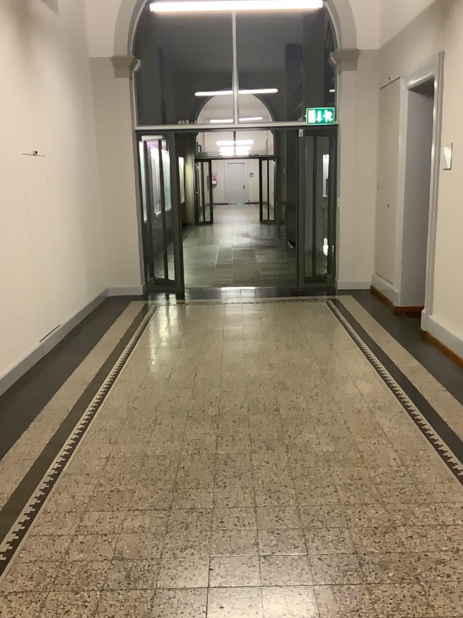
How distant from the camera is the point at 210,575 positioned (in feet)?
8.36

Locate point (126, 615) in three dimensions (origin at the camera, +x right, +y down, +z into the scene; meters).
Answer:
(-0.37, 1.08, 2.32)

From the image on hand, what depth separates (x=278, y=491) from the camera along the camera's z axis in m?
3.22

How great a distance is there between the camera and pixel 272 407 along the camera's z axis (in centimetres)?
439

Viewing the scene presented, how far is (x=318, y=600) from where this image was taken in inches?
93.7

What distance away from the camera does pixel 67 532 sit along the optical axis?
2887mm

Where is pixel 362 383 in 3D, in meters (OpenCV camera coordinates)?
(0.95, 0.54, 4.81)

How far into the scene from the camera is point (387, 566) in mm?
2577

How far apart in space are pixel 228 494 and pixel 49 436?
134 cm

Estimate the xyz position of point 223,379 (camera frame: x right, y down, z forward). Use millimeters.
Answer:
(-65, 537, 4993)

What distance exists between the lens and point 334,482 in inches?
130

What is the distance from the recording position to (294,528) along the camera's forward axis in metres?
2.87

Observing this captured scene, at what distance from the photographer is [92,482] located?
3362mm
